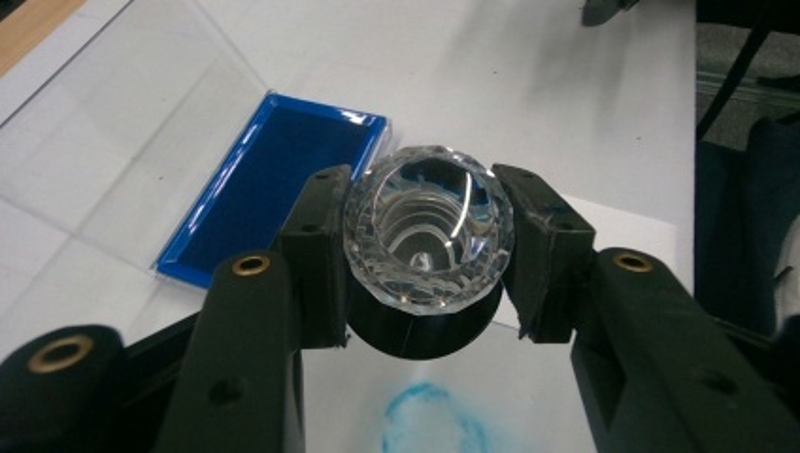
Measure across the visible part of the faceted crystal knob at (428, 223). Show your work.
True size ≈ 3.9 cm
Opposite edges: (428, 148), (428, 314)
Size in the image = 314 - 148 = 166 px
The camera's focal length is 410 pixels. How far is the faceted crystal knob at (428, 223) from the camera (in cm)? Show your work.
Depth = focal length * true size / size in the image = 410 * 3.9 / 166 = 9.6 cm
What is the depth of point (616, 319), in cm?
6.8
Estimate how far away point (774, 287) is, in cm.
24.0
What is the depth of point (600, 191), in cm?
23.5
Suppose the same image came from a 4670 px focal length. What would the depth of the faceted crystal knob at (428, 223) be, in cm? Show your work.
Depth = focal length * true size / size in the image = 4670 * 3.9 / 166 = 109.7 cm
